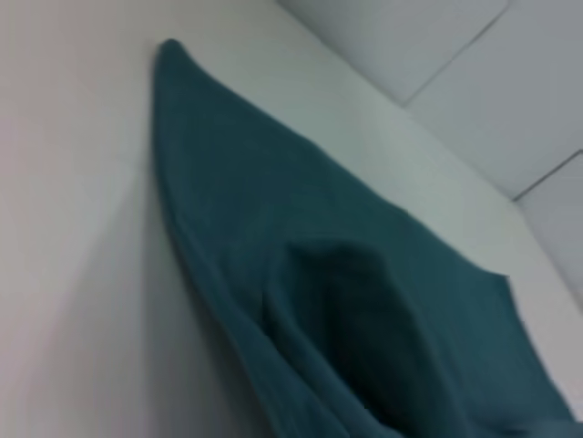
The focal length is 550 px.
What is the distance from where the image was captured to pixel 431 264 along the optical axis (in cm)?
58.3

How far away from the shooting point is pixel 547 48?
0.931 m

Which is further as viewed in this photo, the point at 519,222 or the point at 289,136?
the point at 519,222

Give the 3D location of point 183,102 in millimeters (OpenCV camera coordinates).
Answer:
(-77, -91, 423)

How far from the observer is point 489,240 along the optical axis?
32.59 inches

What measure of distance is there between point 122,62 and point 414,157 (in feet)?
1.733

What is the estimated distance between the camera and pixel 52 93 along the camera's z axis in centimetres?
32.5

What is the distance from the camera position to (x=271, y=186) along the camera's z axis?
17.31 inches

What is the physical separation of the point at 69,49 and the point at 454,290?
1.399 ft

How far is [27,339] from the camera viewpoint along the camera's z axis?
0.218 meters

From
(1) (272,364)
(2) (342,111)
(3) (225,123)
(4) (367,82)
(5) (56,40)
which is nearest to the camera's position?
(1) (272,364)

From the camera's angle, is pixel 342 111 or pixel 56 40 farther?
pixel 342 111

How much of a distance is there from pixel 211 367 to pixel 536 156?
99.0cm

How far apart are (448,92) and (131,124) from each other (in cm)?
73.7

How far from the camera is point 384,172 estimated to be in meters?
0.679

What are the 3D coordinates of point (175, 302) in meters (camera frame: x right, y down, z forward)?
(-0.056, 0.041, 0.286)

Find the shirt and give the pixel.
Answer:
(364,302)

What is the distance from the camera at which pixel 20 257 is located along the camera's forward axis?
9.40 inches
